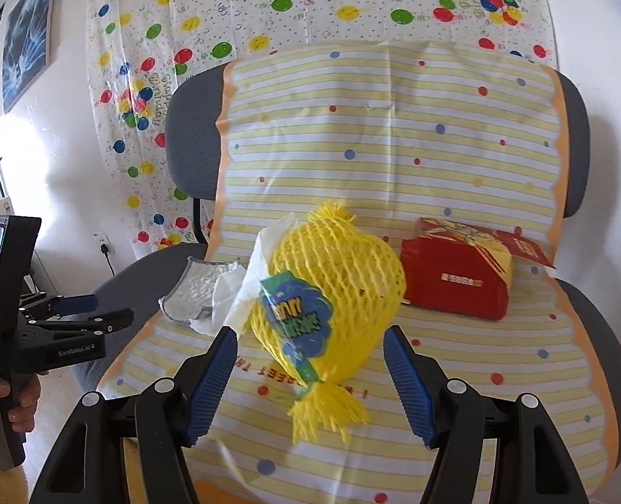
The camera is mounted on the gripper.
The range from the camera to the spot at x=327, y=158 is 36 cm.
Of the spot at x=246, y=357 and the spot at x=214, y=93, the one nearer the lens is the spot at x=246, y=357.
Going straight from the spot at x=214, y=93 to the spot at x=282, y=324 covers 43 cm.
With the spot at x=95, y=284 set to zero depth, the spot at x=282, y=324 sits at -75 cm.
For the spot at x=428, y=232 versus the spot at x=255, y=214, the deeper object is the spot at x=255, y=214.
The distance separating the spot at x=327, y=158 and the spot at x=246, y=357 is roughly 27 cm.
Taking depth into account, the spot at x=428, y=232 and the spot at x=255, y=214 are 26 cm apart.
